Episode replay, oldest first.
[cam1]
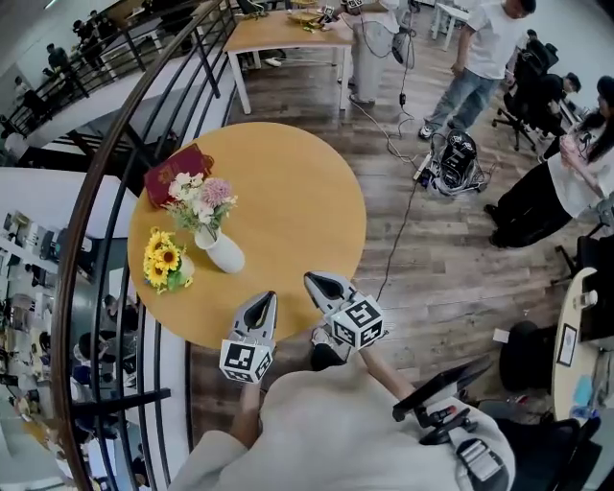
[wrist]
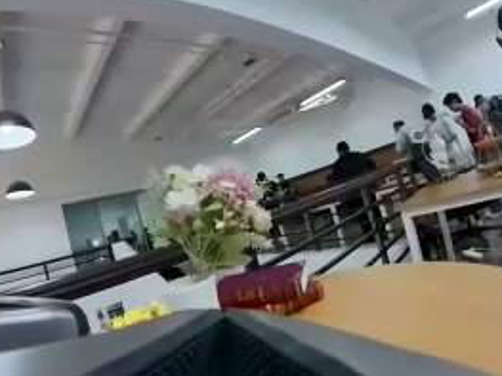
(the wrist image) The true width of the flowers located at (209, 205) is 13.6 cm.
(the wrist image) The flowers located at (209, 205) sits 34.9 cm from the camera.
